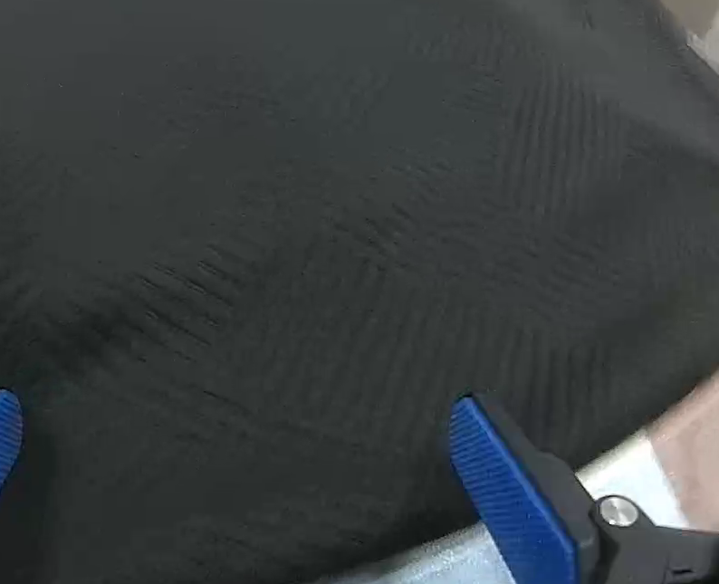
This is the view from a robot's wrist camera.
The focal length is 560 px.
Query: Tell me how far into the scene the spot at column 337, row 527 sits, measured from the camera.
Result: about 0.11 m
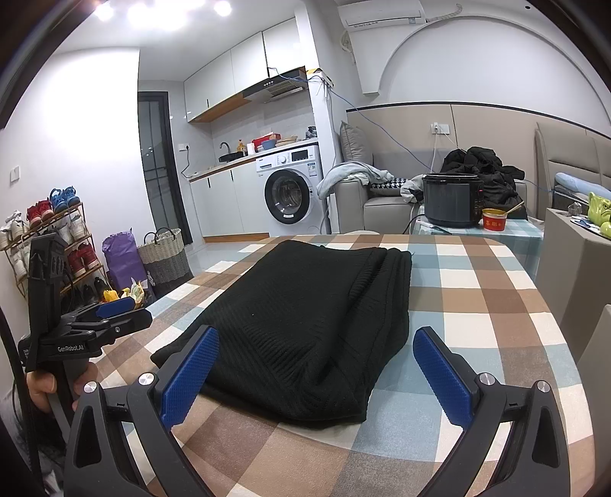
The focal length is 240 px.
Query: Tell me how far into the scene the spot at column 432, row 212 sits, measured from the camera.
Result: about 0.87 m
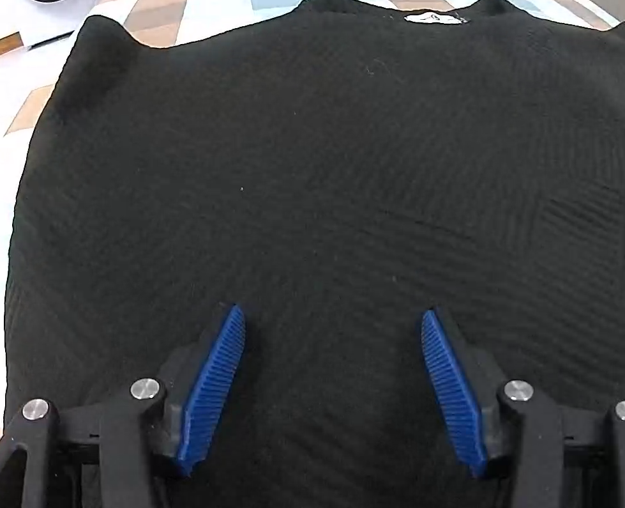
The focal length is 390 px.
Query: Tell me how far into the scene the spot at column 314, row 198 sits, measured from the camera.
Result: about 0.15 m
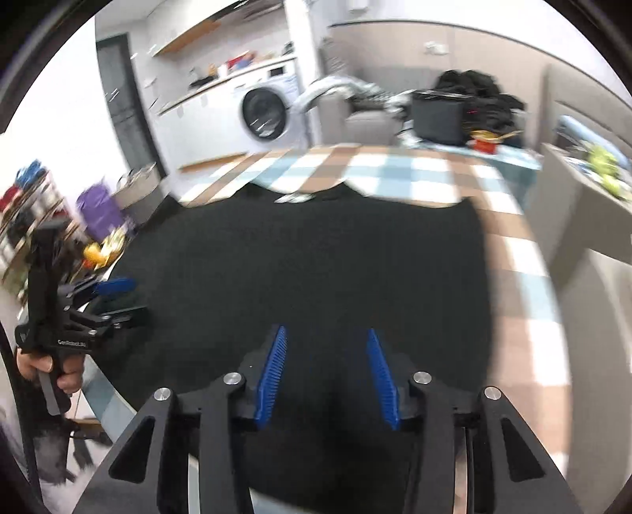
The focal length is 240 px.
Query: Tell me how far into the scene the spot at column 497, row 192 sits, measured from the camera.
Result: about 0.31 m
